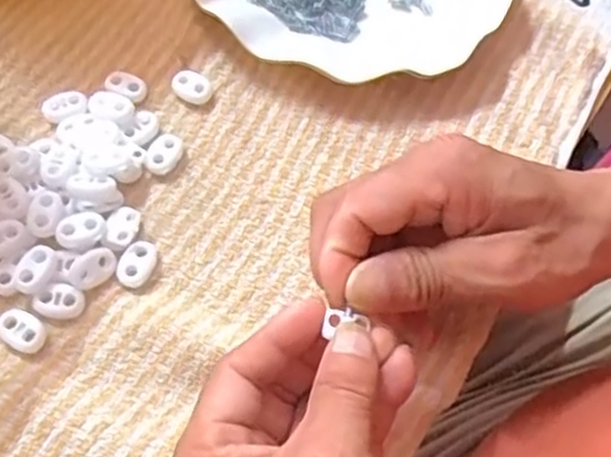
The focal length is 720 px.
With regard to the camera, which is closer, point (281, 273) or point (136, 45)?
point (281, 273)

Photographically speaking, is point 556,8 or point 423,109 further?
point 556,8

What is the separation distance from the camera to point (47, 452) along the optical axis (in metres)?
0.286

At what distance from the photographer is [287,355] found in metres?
0.271

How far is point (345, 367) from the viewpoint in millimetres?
255

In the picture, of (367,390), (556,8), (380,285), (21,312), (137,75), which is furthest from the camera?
(556,8)

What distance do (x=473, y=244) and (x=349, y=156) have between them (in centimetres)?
10.8

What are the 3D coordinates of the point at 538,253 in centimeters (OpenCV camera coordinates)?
(8.6, 0.9, 27.1)

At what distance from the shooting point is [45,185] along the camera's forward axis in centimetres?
33.0

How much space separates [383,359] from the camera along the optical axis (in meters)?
0.272

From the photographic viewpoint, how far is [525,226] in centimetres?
27.1

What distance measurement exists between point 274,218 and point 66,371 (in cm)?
11.6

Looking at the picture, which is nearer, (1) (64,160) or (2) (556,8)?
(1) (64,160)

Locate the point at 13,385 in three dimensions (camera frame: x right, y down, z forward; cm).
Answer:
(-12.1, 6.5, 29.5)

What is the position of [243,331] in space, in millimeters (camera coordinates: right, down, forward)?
(-27, 45, 314)

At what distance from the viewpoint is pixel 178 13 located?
1.300ft

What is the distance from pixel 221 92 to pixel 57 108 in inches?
3.26

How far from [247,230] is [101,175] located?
0.239ft

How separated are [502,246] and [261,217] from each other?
4.76 inches

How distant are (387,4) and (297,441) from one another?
271mm

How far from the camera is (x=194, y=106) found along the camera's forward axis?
0.369 meters

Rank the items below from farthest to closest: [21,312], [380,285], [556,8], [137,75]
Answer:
[556,8] → [137,75] → [21,312] → [380,285]

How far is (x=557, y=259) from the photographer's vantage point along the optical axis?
0.273 metres
